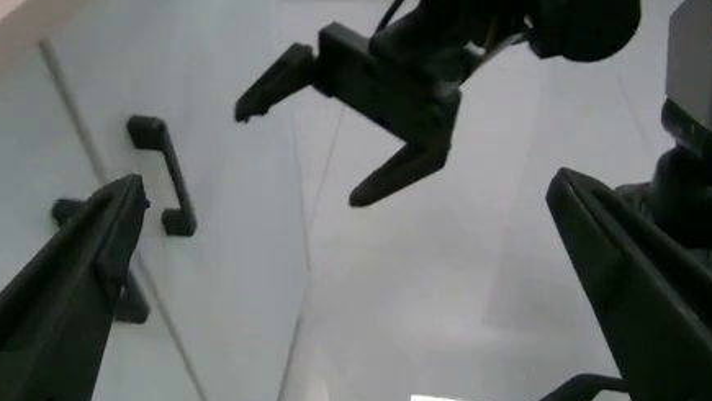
> Give me the depth of the spot at pixel column 331, row 334. Report lengths in metres. A rough figure will do. Just the number.
0.95
> By how much does the camera's distance to the spot at pixel column 509, row 179 exceed its distance to the spot at pixel column 120, row 135? Report lengths in metres. A rough figure will do. Just the number.
0.95
> What's the straight distance from the spot at pixel column 342, row 396 over to the spot at pixel column 509, row 179? Report lengths in metres. A rough figure will do. Just the number.
0.67
> Which sits further from the lens, the spot at pixel column 252, row 391 or the spot at pixel column 342, row 396?
spot at pixel column 342, row 396
> Quick one: depth of the spot at pixel column 583, row 364? Report lengths in metres. A rough figure will do. Just the number.
0.94
> Range to the spot at pixel column 207, row 331? Report lengths in metres. A rough figure will do. Just the number.
0.49
> If you stretched a string from the spot at pixel column 120, row 135 straight to the spot at pixel column 252, row 391, how long would it be? Report lengths in metres. A rough figure will do. Just the number.
0.43
> Distance of the spot at pixel column 583, row 364 relative to the spot at pixel column 207, row 331? Report lengths in metres. A rough figure will do. Just the number.
0.71
